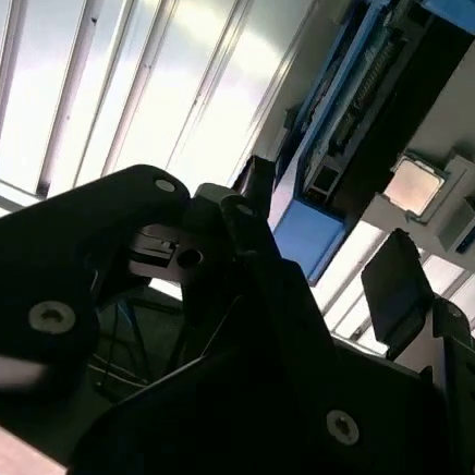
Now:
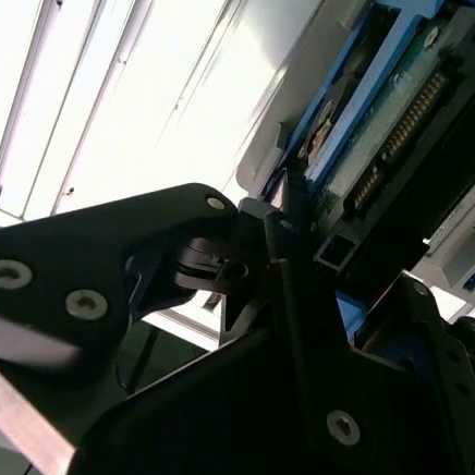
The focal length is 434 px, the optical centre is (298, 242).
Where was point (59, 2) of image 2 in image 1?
[94, 20]
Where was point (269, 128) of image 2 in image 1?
[277, 114]
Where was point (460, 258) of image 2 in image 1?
[452, 225]
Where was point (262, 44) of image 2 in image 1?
[266, 44]
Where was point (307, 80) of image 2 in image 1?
[306, 72]
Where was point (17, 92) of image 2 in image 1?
[61, 98]
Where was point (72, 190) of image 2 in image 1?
hidden
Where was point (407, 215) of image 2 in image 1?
[372, 156]
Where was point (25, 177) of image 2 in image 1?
[69, 172]
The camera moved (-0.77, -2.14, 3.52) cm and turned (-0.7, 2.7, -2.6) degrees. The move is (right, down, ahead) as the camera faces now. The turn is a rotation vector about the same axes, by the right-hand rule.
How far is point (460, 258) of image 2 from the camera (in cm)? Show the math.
In image 1: (452, 225)
Lens distortion: small
Without the rotation = (452, 225) rotated by (0.7, -2.7, 2.6) degrees = (430, 226)
Shift in y = 226 - 258 = -32 px
Pixels from centre = 226 - 242 = -16 px
Depth = (focal length * move down - pixels from centre * move ahead) / shift = (434 * (-2.14) - (-16) * 3.52) / (-32) = (-928.76 - (-56.32)) / (-32) = -872.44 / (-32) = 27.3 cm
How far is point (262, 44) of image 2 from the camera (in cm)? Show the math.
In image 1: (266, 44)
Lens distortion: small
Without the rotation = (266, 44) rotated by (0.7, -2.7, 2.6) degrees = (254, 35)
Shift in y = 35 - 44 = -9 px, too small to triangulate
Depth ~ 22.9 cm
